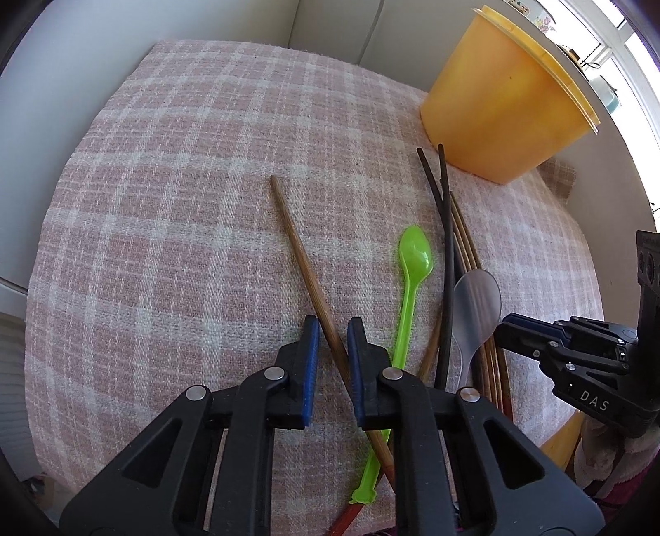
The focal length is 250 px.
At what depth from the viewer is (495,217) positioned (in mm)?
190

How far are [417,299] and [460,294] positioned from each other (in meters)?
0.03

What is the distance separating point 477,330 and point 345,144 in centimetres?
15.3

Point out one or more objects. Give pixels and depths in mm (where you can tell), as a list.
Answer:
- lone brown chopstick (297, 243): 130 mm
- plaid cloth (186, 186): 123 mm
- green spoon (415, 256): 144 mm
- clear spoon (477, 297)

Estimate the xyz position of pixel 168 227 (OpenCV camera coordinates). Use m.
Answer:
(-0.085, -0.017, 0.114)

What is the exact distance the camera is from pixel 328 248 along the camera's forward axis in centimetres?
13.5

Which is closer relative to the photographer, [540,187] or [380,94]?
[380,94]

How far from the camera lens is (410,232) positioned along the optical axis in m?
0.15

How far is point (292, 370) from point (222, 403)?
0.03 meters

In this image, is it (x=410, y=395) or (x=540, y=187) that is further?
(x=540, y=187)

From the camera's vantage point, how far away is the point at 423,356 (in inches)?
5.12

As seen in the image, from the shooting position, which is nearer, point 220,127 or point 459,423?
point 459,423

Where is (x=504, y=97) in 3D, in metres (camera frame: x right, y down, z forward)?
(0.123, -0.116, 0.120)

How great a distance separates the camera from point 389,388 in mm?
71

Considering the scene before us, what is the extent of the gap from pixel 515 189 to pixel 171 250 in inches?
12.58

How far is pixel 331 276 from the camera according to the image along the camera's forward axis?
0.13 meters

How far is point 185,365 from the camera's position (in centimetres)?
9.5

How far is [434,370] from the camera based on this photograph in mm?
128
